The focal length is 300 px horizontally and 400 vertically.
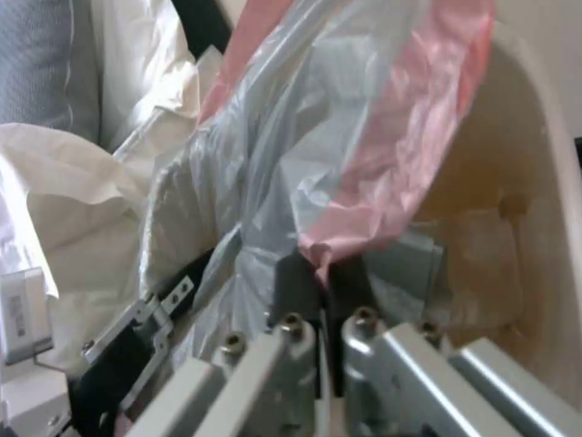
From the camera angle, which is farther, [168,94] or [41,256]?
[168,94]

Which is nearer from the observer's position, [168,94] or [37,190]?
[37,190]

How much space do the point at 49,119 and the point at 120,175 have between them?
21.9 cm

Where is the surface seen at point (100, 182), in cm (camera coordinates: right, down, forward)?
(-25.0, -3.5, 39.3)

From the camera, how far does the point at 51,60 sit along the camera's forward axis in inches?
20.75

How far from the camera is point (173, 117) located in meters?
0.594

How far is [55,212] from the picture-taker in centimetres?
33.4

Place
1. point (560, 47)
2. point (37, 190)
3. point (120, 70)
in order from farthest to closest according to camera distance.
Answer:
point (120, 70) > point (560, 47) > point (37, 190)

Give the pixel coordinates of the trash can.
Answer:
(539, 231)

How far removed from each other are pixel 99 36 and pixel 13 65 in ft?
0.498

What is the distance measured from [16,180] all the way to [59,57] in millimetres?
319

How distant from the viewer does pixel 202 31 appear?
27.54 inches

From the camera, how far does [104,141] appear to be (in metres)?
0.662

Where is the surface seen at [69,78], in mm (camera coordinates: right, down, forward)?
(-407, -193, 550)

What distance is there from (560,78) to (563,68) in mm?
13

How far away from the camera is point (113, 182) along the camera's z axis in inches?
15.94

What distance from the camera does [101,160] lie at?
1.346 ft

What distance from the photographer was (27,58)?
1.685 ft
